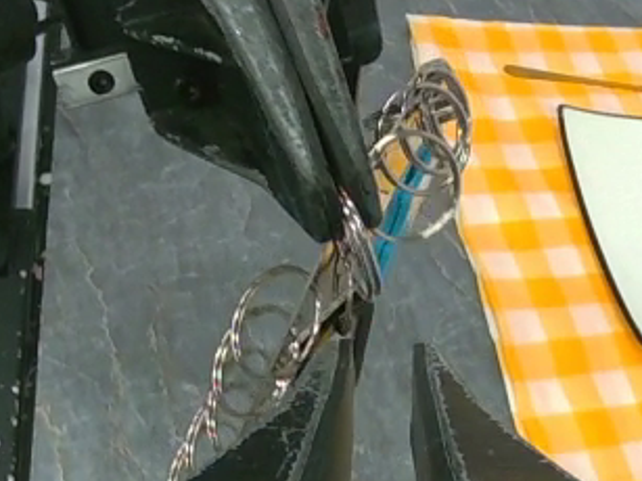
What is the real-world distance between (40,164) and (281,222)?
0.535 feet

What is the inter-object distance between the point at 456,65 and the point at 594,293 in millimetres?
230

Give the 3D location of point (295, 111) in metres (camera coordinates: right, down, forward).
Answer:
(-0.004, -0.022, 0.141)

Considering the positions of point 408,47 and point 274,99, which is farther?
point 408,47

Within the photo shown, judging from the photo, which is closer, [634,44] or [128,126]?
[128,126]

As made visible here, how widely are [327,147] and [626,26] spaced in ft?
2.330

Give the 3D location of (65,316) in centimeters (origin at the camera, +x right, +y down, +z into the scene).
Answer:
(-15.1, 4.6, 50.0)

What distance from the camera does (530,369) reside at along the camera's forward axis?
52.2 cm

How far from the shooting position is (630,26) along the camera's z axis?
76.0 cm

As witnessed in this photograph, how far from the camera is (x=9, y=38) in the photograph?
1.496 ft

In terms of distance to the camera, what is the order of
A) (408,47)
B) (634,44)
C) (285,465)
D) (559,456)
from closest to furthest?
(285,465) → (559,456) → (408,47) → (634,44)

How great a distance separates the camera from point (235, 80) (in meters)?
0.171

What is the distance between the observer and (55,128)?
57.9cm

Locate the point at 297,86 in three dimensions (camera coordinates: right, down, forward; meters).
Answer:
(-0.004, -0.027, 0.143)

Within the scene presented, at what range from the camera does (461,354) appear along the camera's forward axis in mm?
527

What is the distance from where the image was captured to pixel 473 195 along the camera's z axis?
600 millimetres

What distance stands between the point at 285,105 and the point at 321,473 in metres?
0.070

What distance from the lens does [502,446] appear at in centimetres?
9.7

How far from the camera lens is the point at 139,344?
1.632 ft

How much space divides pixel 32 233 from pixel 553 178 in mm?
374

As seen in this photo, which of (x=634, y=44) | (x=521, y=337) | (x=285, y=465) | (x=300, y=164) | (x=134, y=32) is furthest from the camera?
(x=634, y=44)

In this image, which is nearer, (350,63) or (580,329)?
(350,63)

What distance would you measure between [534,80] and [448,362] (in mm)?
287
